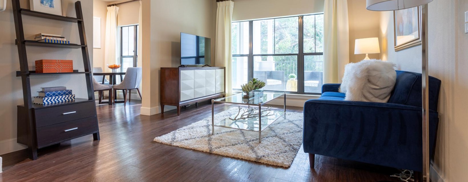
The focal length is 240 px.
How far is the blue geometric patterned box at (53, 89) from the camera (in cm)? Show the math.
Edges: (41, 89), (66, 88)
Physical size ≈ 26.4 cm
Size in pixels = √((66 - 41)² + (89 - 88)²) = 25 px
Depth = focal length × physical size / size in pixels = 240 × 26.4 / 25 = 253.4 cm
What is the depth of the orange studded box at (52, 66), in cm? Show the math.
Edges: (35, 66), (73, 66)
Physical size ≈ 37.9 cm
Size in pixels = 73 - 35 = 38 px
Depth = focal length × physical size / size in pixels = 240 × 37.9 / 38 = 239.4 cm
